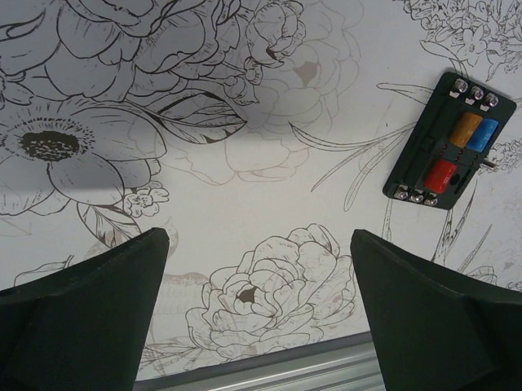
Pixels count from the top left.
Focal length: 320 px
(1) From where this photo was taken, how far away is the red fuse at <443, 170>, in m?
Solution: Approximately 0.191 m.
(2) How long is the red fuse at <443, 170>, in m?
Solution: 0.019 m or so.
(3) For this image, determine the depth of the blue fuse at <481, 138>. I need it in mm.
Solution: Around 186 mm.
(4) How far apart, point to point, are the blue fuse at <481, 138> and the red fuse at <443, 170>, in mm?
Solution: My estimate is 28 mm.
